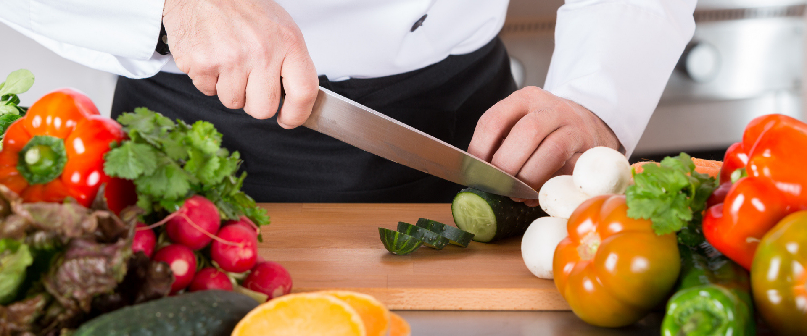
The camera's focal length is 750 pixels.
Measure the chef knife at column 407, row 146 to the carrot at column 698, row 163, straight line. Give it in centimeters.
~25.4 cm

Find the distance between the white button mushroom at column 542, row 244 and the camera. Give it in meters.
~0.544 m

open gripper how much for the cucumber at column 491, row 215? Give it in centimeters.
~4.1 cm

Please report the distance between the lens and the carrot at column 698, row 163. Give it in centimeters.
~65.5 cm

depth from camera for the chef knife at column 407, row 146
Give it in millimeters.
~653 mm

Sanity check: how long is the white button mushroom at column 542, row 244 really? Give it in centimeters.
~4.3 cm

